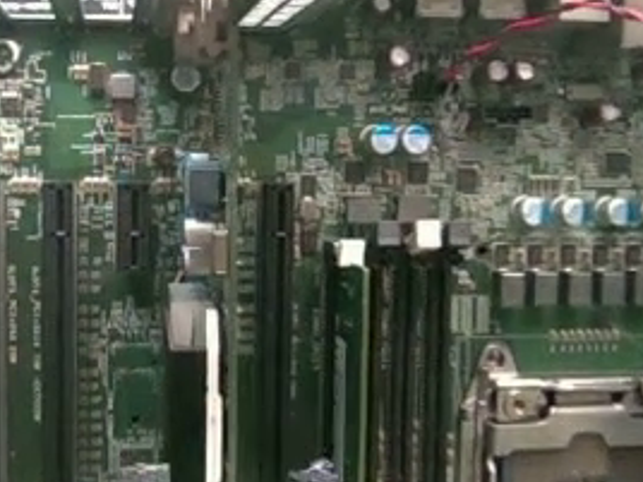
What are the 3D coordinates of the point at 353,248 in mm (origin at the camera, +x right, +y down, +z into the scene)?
(8, 2, 261)

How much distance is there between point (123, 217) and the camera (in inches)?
10.29

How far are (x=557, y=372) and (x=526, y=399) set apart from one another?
1.5 centimetres

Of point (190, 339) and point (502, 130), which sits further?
point (502, 130)

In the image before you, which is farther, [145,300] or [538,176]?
[538,176]

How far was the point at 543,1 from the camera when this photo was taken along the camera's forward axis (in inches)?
10.74

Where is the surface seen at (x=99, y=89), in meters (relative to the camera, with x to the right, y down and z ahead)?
(-0.063, -0.043, 0.260)

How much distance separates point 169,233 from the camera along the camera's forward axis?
269mm

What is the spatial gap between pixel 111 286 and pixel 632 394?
160mm

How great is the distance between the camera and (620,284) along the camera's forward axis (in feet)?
0.961

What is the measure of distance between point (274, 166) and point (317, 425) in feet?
0.252

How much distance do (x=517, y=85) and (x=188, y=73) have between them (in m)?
0.096

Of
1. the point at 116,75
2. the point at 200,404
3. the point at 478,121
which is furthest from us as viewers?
the point at 478,121

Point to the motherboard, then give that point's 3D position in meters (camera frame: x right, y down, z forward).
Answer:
(382, 243), at (0.016, 0.001, 0.263)

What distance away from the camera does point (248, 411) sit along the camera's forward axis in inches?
10.84

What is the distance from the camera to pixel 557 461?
0.298 metres

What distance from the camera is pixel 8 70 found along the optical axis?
254 millimetres

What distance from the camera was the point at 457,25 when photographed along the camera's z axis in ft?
0.913
